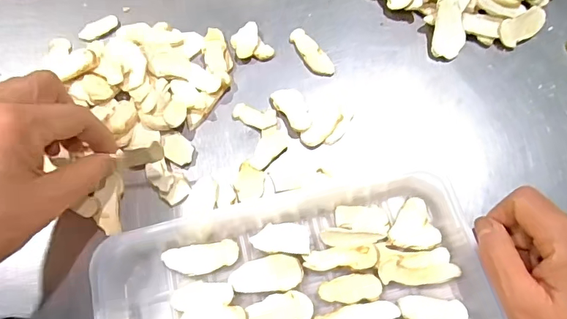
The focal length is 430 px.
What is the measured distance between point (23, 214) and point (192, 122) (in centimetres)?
13.6

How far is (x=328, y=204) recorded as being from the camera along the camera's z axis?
0.958ft

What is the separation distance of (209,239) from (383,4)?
241 mm

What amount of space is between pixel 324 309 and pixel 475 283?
0.096 meters

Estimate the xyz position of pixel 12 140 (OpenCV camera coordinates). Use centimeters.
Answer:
(-12.9, -0.9, 20.4)

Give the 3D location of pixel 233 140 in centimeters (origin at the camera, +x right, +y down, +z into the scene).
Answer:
(-3.7, -1.4, 31.9)

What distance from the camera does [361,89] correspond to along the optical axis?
339 millimetres

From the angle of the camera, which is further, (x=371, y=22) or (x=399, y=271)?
(x=371, y=22)

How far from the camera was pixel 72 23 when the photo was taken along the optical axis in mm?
353

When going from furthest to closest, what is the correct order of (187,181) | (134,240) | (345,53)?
(345,53)
(187,181)
(134,240)

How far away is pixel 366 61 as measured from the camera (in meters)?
0.351

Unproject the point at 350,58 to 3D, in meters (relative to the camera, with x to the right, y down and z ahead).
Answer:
(0.054, -0.082, 0.350)

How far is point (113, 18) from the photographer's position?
354 mm

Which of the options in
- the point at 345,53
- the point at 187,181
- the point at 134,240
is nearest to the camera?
the point at 134,240

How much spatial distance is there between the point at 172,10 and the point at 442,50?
0.225 metres

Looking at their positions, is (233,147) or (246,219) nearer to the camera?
(246,219)

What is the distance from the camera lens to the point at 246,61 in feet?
1.130

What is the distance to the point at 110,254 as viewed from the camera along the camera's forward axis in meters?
0.263

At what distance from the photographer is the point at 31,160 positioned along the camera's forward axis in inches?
8.36

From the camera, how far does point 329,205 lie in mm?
292

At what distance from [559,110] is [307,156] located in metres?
0.199

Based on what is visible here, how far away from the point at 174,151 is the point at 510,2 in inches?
11.65

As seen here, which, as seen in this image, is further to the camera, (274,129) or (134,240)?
(274,129)
